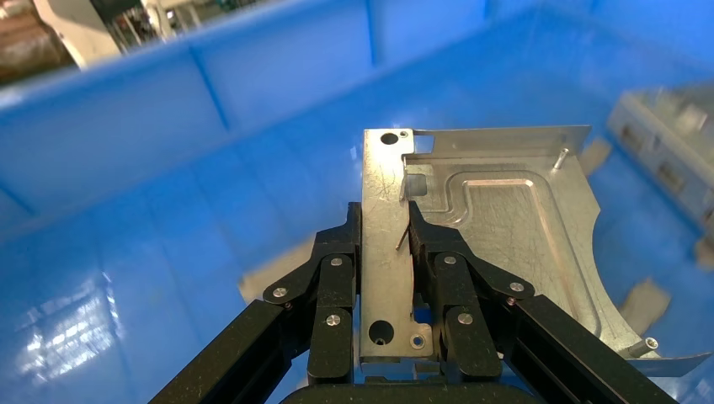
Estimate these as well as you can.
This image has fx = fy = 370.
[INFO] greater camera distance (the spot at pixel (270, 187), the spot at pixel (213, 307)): the spot at pixel (270, 187)
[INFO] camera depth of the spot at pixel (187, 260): 26.1 centimetres
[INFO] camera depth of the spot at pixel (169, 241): 27.5 centimetres
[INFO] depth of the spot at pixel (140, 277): 25.6 centimetres
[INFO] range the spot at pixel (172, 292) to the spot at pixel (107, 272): 5.9 centimetres
